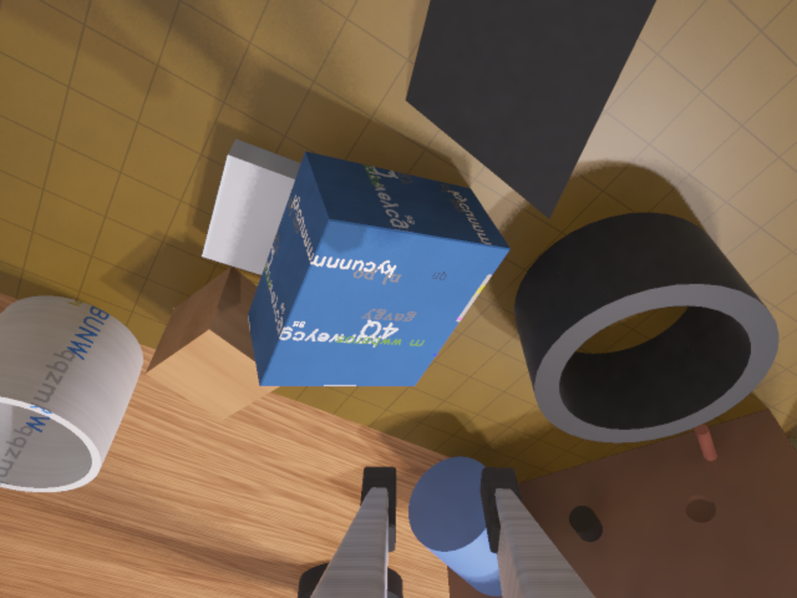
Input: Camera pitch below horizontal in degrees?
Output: 49°
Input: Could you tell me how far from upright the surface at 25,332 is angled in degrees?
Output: 2°
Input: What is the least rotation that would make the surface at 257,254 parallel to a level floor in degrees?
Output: 0°
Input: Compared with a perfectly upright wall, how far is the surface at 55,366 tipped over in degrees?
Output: 0°
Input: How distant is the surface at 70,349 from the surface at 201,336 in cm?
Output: 6.8 centimetres
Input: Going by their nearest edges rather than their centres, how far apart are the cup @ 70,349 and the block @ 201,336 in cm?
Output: 2.8 centimetres
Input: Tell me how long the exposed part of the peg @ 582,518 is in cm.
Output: 1.4 centimetres
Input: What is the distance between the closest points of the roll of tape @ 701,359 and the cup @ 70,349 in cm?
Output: 18.7 centimetres
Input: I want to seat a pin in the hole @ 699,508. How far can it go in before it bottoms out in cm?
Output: 0.5 centimetres
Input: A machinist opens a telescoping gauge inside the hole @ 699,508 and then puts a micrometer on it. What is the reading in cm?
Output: 1.6 centimetres
